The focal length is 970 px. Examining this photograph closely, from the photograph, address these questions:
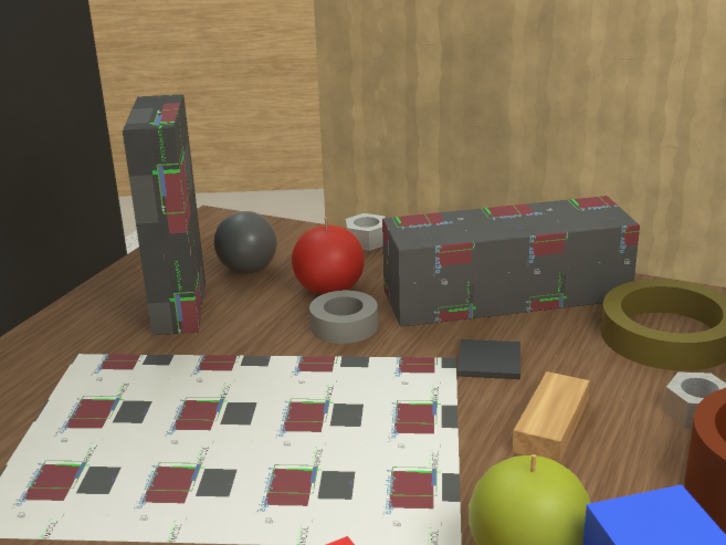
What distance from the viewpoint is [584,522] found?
510 mm

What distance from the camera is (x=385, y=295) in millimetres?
839

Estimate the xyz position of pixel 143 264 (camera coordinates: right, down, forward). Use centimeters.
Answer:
(-17.2, -0.6, 76.1)

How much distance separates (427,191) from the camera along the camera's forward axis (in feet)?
4.14

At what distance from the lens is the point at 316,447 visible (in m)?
0.65

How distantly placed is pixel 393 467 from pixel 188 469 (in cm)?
13.3

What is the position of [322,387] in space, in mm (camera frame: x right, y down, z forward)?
(-30, 84, 712)

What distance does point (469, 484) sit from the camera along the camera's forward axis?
608 millimetres

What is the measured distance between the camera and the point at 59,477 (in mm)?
627

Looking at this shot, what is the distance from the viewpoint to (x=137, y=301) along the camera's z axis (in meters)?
0.84

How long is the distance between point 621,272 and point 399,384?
8.78 inches

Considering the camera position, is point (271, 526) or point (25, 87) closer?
point (271, 526)

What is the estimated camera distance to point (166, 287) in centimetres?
77.1

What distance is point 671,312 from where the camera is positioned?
2.608 feet

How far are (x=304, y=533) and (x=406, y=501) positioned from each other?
66 mm

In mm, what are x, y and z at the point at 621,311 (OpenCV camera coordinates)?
(200, 30, 752)

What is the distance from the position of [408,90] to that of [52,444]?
0.70 meters

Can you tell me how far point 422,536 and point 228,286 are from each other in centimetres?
36.3

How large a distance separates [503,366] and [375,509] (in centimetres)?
17.9
